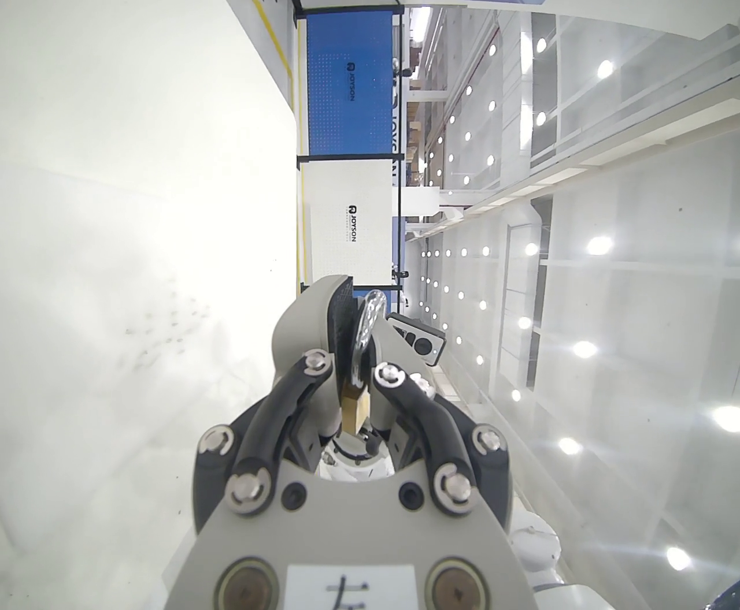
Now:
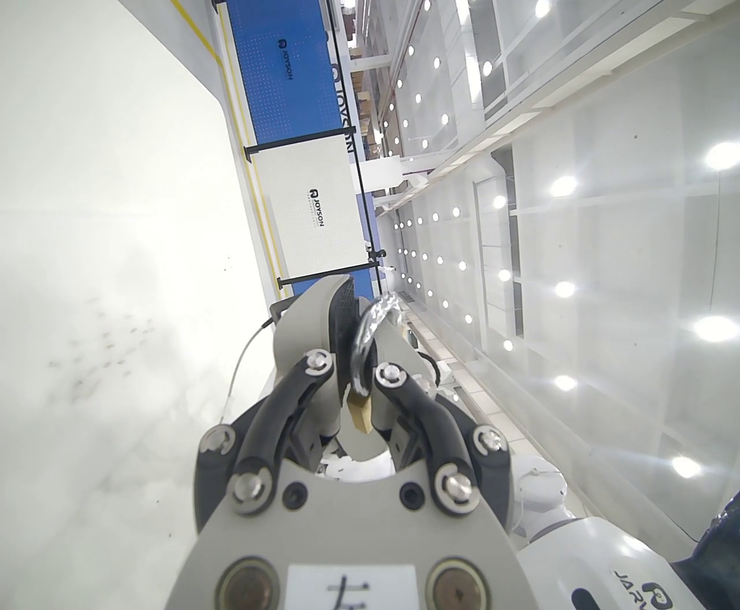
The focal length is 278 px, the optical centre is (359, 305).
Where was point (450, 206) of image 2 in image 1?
[481, 244]
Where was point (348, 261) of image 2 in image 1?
[372, 280]
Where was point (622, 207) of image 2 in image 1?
[657, 277]
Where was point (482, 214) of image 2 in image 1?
[512, 257]
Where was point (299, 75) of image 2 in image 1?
[360, 98]
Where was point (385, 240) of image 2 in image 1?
[410, 265]
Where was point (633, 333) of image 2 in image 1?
[648, 407]
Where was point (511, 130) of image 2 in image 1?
[555, 182]
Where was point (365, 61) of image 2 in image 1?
[422, 93]
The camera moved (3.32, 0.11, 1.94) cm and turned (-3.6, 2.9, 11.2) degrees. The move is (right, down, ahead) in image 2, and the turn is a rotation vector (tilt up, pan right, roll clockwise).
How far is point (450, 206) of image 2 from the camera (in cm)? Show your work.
Same point in image 1: (481, 244)
Lens distortion: small
Corrected for the turn = (481, 244) rotated by (3.6, -2.9, -11.2) degrees = (451, 206)
Disparity in x = 451 - 450 = 1 px, too small to triangulate
Depth: about 623.0 cm
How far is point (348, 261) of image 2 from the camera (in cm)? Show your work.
Same point in image 1: (372, 280)
Lens distortion: small
Corrected for the turn = (372, 280) rotated by (3.6, -2.9, -11.2) degrees = (351, 262)
Disparity in x = 351 - 348 = 3 px, too small to triangulate
Depth: about 313.7 cm
